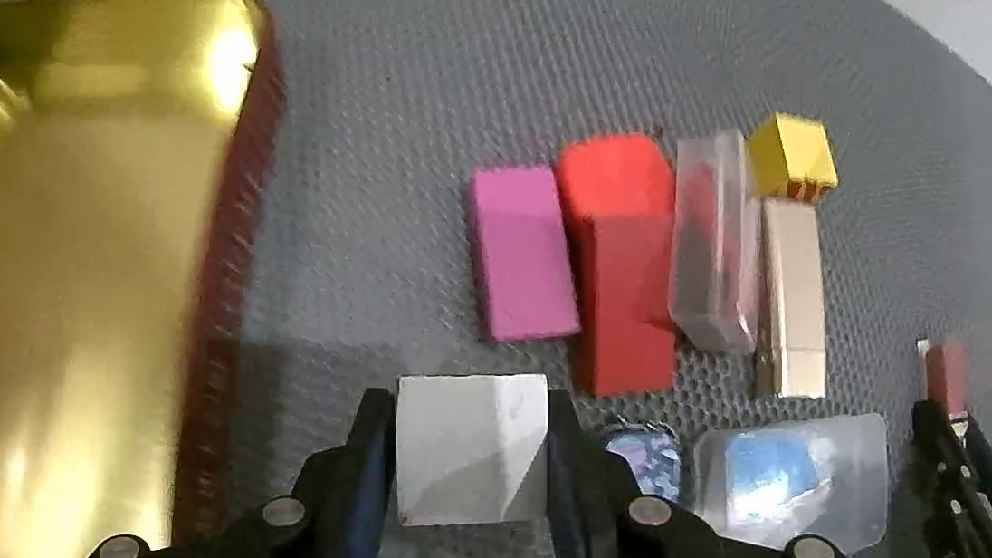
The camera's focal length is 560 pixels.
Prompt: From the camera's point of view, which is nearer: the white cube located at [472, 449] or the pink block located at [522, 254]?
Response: the white cube

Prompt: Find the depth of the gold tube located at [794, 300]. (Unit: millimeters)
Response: 180 millimeters

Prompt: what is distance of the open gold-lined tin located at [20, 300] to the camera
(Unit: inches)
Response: 6 inches

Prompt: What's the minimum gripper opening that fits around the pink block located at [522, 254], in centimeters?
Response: 3 centimeters

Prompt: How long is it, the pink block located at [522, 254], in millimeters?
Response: 58 millimeters

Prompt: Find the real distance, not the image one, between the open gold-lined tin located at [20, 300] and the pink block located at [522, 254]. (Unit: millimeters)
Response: 188 millimeters

